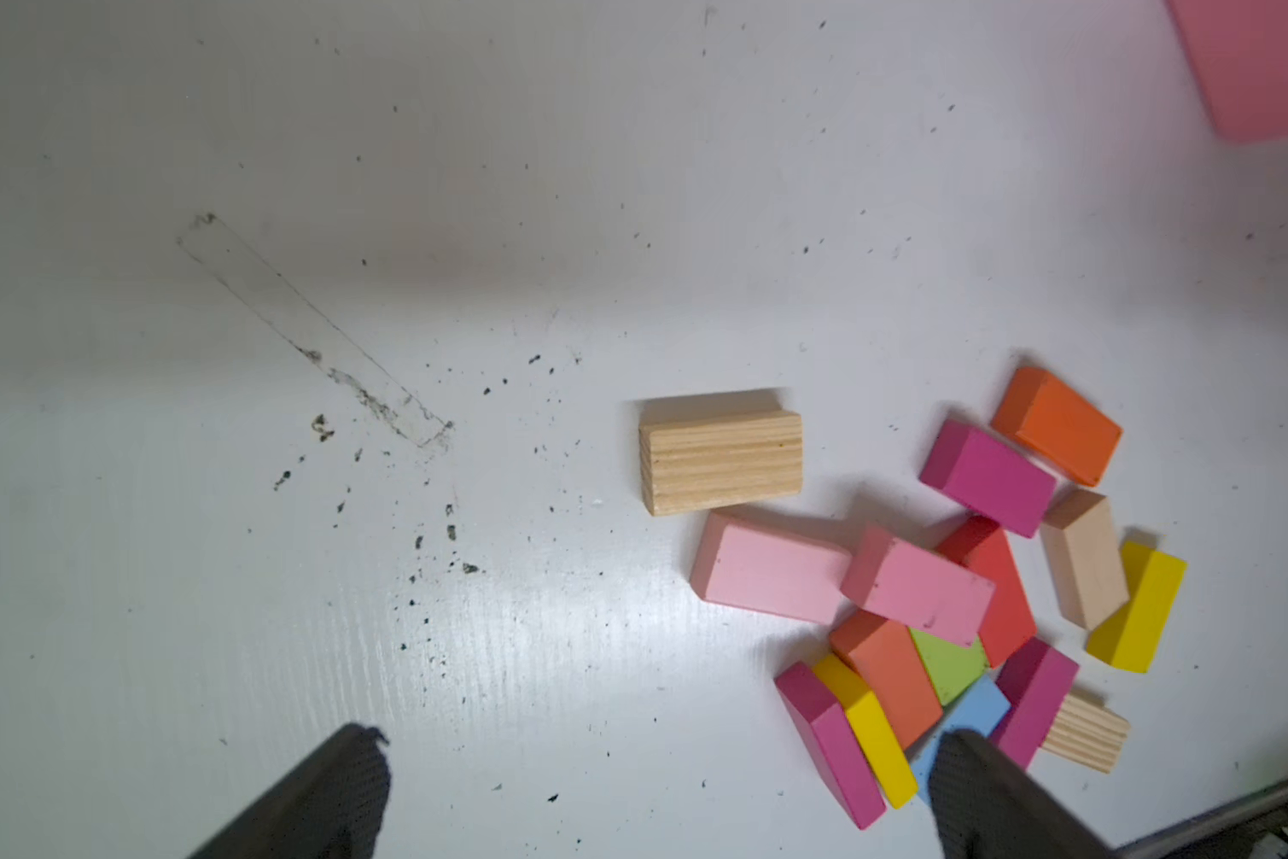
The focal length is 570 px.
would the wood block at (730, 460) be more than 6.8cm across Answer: nope
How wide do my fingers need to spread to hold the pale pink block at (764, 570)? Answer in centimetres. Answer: 3.0cm
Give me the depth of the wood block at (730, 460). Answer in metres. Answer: 0.204m
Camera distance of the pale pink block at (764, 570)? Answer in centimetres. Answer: 21.7cm
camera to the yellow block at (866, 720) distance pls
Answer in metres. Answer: 0.227m
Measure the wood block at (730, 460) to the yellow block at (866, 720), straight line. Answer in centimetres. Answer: 11.6cm
